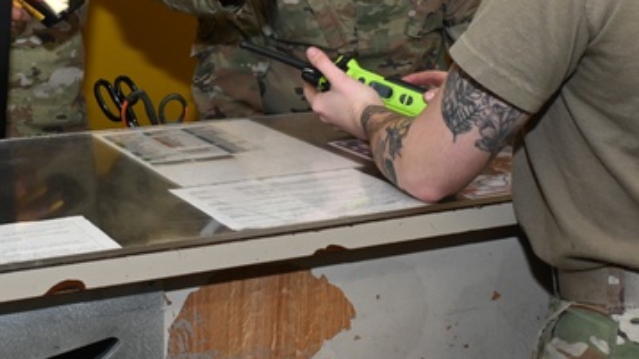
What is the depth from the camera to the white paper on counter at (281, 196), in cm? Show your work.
Edges: (173, 191), (418, 205)
Physical size parallel to the image plane ≈ 31.6 cm
Size in the image = √((418 - 173)² + (205 - 191)²) = 245 px
Focal length ≈ 1110 px
Depth = focal length · physical size / size in the image = 1110 · 31.6 / 245 = 143.2 cm
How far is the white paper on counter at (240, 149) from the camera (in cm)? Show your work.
Edges: (94, 133), (353, 165)
Physical size parallel to the image plane ≈ 39.7 cm
Size in the image = √((353 - 94)² + (165 - 133)²) = 261 px
Depth = focal length · physical size / size in the image = 1110 · 39.7 / 261 = 168.8 cm
